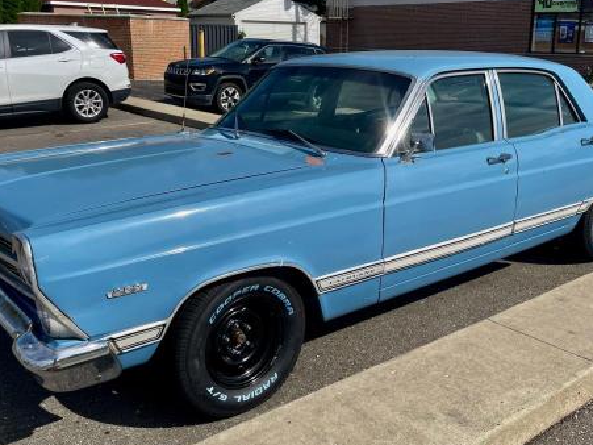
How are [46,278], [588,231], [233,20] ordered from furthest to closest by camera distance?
[233,20] > [588,231] > [46,278]

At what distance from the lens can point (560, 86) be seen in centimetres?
465

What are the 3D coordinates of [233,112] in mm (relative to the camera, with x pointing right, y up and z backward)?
(-423, 740, -4406)

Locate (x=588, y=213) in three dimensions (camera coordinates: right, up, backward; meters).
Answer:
(2.19, 0.06, -4.81)

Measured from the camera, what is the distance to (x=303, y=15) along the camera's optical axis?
37.7m

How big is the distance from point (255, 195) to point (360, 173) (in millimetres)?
628

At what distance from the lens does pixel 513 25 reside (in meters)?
25.6

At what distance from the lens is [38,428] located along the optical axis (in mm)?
3111

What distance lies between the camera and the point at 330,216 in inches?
125

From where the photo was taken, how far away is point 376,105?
3716mm

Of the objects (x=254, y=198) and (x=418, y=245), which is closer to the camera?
(x=254, y=198)

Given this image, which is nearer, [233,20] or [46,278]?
[46,278]

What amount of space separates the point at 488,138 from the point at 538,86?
0.81 meters

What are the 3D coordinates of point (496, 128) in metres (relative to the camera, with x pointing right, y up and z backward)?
(1.27, 0.60, -4.06)

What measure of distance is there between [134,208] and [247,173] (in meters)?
0.68

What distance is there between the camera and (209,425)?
3099 millimetres

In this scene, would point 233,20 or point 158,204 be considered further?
point 233,20

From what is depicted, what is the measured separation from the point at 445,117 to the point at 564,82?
4.81 feet

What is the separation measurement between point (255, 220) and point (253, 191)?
0.46 feet

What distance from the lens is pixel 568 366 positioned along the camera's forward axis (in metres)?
3.28

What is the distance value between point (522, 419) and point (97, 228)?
200 centimetres

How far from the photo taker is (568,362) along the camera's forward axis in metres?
3.32

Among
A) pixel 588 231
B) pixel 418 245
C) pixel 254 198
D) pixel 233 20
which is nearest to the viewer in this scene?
pixel 254 198
